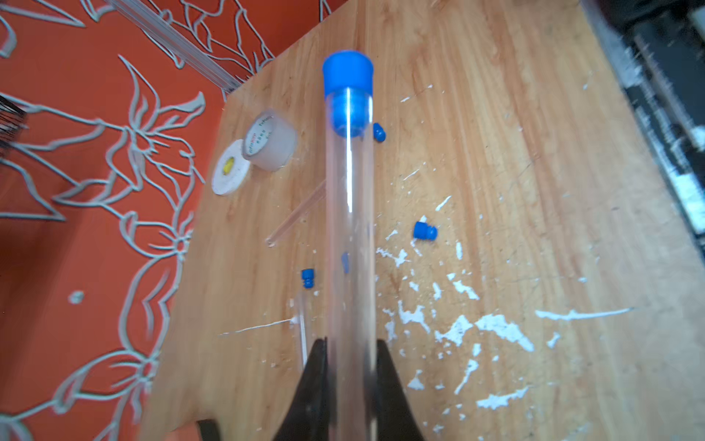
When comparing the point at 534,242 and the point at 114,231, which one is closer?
the point at 534,242

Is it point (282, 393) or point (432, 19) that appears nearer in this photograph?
point (282, 393)

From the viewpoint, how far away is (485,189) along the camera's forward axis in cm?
23.0

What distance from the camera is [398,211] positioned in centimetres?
27.4

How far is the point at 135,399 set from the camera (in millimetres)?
462

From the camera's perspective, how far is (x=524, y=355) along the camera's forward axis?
0.588 ft

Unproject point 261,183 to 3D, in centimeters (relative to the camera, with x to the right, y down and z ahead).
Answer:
(-17.5, -5.2, 45.4)

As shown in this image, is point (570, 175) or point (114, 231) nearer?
point (570, 175)

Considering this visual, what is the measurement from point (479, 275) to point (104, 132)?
705 mm

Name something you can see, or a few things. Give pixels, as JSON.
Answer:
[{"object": "blue stopper", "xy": [346, 76]}, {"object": "clear tube", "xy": [348, 228]}]

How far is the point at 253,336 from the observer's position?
1.125 feet

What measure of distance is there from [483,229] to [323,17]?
620 millimetres

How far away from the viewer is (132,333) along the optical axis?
476 millimetres

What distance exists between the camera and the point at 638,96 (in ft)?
0.619

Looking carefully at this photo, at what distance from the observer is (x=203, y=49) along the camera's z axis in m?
0.670

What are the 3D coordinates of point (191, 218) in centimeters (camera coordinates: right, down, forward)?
(-40.5, 1.1, 60.3)

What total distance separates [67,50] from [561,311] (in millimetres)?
841

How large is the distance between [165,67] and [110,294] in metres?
0.507
